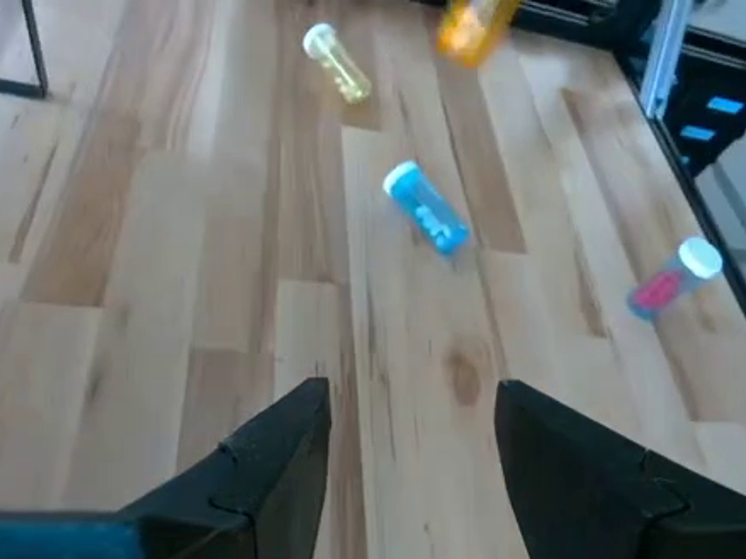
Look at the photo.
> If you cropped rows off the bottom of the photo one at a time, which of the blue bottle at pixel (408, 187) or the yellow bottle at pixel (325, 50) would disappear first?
the blue bottle
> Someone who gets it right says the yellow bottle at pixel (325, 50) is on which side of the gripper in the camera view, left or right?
left
